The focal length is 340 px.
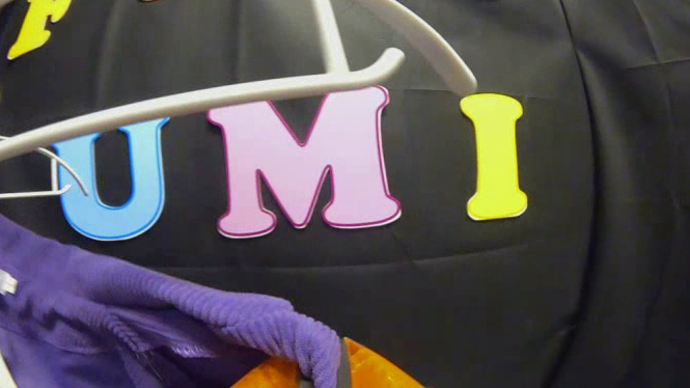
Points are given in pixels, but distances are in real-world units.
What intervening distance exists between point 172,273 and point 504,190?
2.319 feet

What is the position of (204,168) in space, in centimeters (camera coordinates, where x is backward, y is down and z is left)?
(-58.2, -5.4, 26.2)

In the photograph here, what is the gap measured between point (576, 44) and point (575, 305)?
80.8 cm

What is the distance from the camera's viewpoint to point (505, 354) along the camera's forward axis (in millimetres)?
680

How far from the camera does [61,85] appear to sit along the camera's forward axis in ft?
1.711

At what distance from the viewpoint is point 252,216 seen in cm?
59.6

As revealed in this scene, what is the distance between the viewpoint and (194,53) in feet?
1.888

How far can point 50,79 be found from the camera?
1.685ft

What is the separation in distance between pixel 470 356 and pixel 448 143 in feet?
1.831

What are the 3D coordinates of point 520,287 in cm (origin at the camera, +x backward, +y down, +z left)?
(-66.6, 24.6, -40.9)

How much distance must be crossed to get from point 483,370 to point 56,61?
4.520 ft

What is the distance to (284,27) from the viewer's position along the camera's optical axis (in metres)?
0.597

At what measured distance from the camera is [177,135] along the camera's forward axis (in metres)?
0.571

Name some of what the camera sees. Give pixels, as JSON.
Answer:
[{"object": "garment", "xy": [92, 306]}]

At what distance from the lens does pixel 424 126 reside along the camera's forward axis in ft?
2.041
